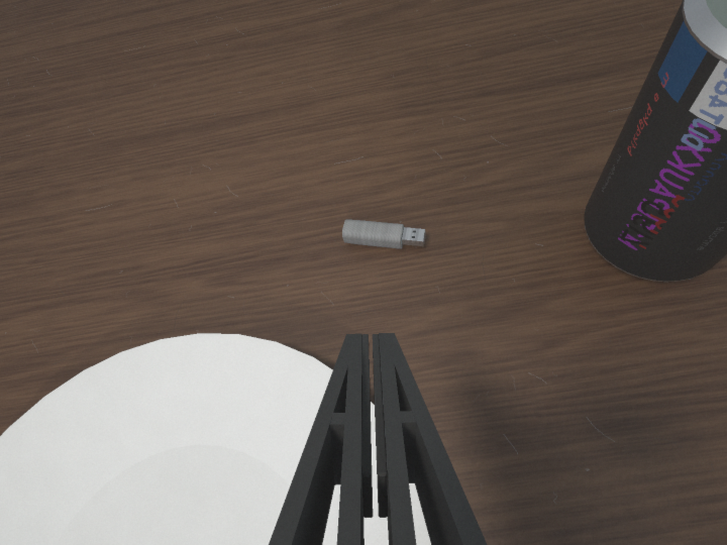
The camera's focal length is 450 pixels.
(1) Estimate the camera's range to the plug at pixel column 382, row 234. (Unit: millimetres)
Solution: about 245 millimetres
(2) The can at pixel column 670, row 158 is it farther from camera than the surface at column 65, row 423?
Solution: no
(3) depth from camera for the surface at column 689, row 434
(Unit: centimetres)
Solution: about 18.9 centimetres
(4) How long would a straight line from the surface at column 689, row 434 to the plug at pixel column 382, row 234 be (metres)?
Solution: about 0.165 metres
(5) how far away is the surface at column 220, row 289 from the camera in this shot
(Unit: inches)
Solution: about 10.2 inches
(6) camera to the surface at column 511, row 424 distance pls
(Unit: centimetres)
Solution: about 20.1 centimetres
